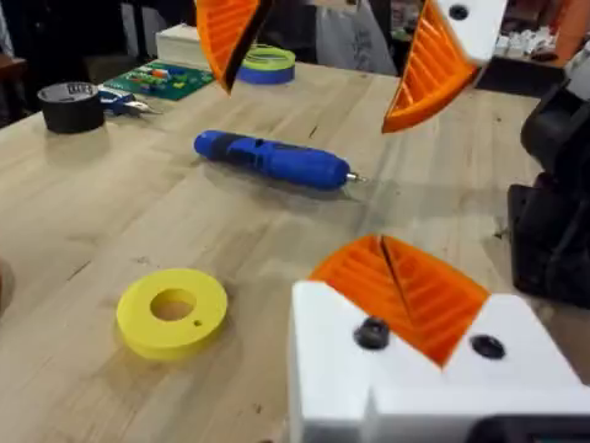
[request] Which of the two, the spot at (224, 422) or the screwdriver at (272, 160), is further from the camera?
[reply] The screwdriver at (272, 160)
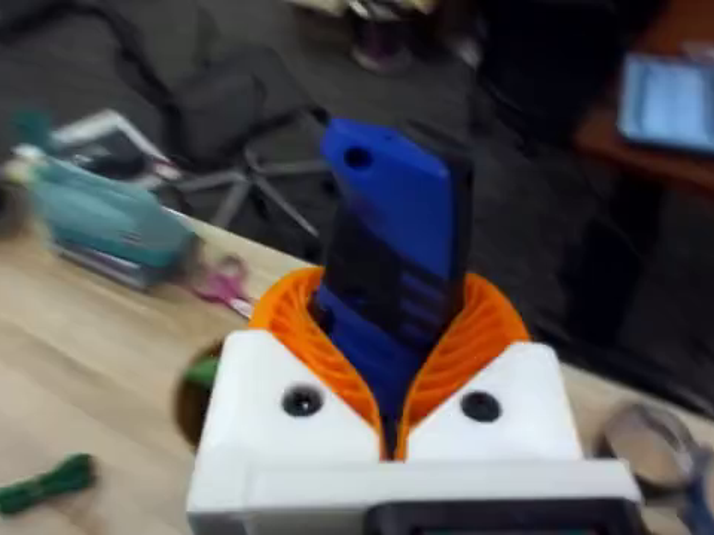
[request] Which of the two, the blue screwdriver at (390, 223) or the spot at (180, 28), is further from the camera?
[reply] The spot at (180, 28)
